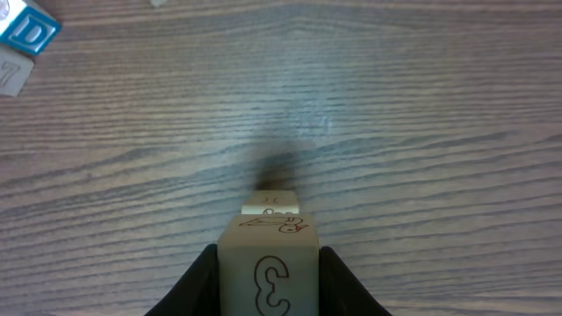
Q1. How far must the jaws travel forward to reach the level of the blue-faced cube at [30, 27]? I need it in inches. Leave out the unit.
A1. 5.4

Q2. If the end effector travels 9.1 in straight along where it's pointed, does it stop short of the numbered cube at [16, 66]?
A2. no

Q3. In end-effector terms, how much left/right and up/down until the tool tip points at the small pale wooden cube at [268, 242]? I need it in inches.
A3. left 0.1; up 0.6

Q4. Exercise: find the lateral displacement from the fingertips to the blue-faced cube at [30, 27]. I need it in inches.
A4. left 6.6

Q5. Before approaching the numbered cube at [16, 66], how far must I move horizontally and vertically to be lined up? I need it in inches.
A5. left 7.3; up 1.8

